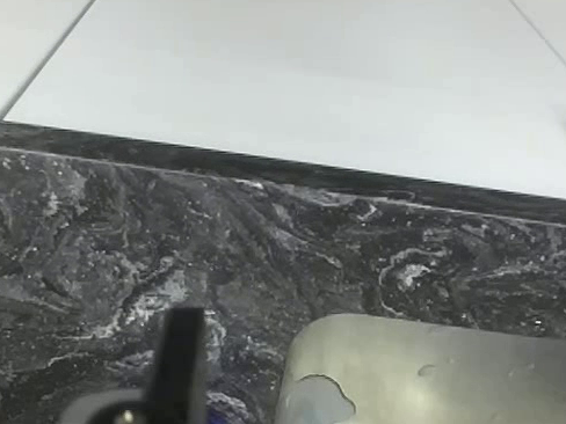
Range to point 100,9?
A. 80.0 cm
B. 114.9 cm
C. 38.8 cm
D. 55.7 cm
A
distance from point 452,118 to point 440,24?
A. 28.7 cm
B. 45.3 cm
A
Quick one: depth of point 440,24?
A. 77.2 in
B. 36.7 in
B
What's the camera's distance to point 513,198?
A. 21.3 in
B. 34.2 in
A
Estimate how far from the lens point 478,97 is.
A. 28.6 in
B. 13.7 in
A
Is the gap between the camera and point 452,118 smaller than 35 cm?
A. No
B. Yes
A
